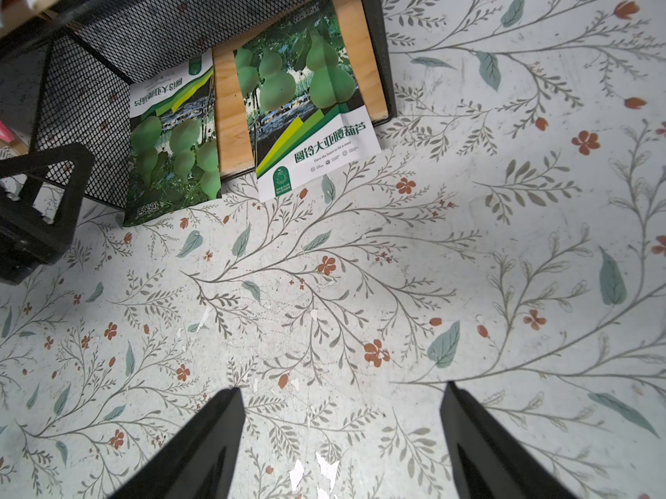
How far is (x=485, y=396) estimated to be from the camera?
0.600 ft

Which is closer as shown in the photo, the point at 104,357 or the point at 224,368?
the point at 224,368

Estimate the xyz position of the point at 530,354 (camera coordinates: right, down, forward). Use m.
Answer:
(0.130, 0.065, 0.179)

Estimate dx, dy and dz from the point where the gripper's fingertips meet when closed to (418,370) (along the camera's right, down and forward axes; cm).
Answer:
(5.7, 3.2, 10.4)

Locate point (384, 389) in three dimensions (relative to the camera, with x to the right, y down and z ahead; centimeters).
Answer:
(3.8, 9.5, 20.5)

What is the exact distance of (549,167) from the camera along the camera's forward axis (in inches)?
7.76

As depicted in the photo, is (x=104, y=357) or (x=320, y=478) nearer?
(x=320, y=478)

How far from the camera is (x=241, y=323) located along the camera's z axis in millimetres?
256

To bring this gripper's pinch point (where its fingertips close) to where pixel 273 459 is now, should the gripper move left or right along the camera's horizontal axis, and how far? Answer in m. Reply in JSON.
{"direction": "left", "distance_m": 0.050}

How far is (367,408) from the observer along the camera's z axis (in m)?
0.205

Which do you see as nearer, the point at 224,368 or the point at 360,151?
the point at 360,151

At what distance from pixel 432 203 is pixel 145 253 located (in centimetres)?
29.9

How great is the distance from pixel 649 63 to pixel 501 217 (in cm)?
14.5

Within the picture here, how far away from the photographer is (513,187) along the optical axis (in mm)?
203

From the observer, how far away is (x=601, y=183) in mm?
184

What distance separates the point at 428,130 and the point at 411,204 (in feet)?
0.209

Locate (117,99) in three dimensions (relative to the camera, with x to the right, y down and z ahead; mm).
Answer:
(-292, -190, 390)

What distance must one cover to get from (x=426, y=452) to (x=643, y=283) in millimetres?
171

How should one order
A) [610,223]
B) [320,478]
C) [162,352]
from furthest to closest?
[162,352] → [320,478] → [610,223]

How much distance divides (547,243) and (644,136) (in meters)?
0.094

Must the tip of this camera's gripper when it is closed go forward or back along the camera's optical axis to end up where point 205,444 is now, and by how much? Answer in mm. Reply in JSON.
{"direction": "back", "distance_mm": 27}

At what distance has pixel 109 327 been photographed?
30.7 cm

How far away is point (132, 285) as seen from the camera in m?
0.310

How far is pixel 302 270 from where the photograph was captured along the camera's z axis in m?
0.246

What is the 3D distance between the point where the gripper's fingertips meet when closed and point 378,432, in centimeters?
13.0

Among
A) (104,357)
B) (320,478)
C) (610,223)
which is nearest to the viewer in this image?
(610,223)

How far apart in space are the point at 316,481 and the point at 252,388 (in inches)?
3.17
